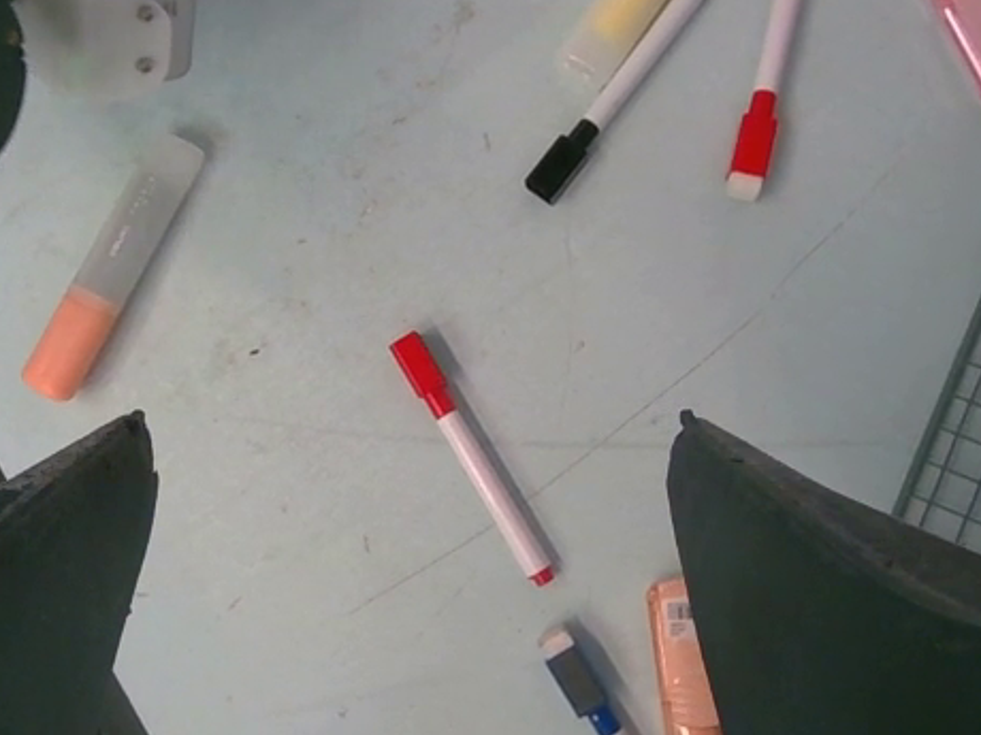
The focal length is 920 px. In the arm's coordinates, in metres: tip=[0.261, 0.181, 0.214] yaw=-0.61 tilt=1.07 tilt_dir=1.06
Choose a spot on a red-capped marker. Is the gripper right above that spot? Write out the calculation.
Red-capped marker: pixel (478, 463)
Spot straight below the gripper: (506, 465)
Gap right in the picture ≈ -0.010 m
Gap up in the picture ≈ 0.000 m
Picture right, in the arm's axes = (cos(yaw), sin(yaw)) = (cos(-0.61), sin(-0.61)) = (0.820, -0.573)
Picture up, in the arm's axes = (-sin(yaw), cos(yaw)) = (0.573, 0.820)
Move = gap right × picture right + gap up × picture up = -0.010 × (0.820, -0.573) + 0.000 × (0.573, 0.820) = (-0.008, 0.006) m
Goal = tip + move = (0.261, 0.181) + (-0.008, 0.006) = (0.253, 0.187) m
Length of the move = √((-0.008)² + 0.006²) = 0.010 m
Lined up (within 0.02 m)? 0.010 < 0.02, so yes
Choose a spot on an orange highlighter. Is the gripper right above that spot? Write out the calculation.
Orange highlighter: pixel (111, 271)
Spot straight below the gripper: (506, 465)
Gap right in the picture ≈ -0.157 m
Gap up in the picture ≈ 0.078 m
Picture right, in the arm's axes = (cos(yaw), sin(yaw)) = (cos(-0.61), sin(-0.61)) = (0.820, -0.573)
Picture up, in the arm's axes = (-sin(yaw), cos(yaw)) = (0.573, 0.820)
Move = gap right × picture right + gap up × picture up = -0.157 × (0.820, -0.573) + 0.078 × (0.573, 0.820) = (-0.084, 0.154) m
Goal = tip + move = (0.261, 0.181) + (-0.084, 0.154) = (0.177, 0.335) m
Length of the move = √((-0.084)² + 0.154²) = 0.175 m
Lined up (within 0.02 m)? 0.175 ≥ 0.02, so no
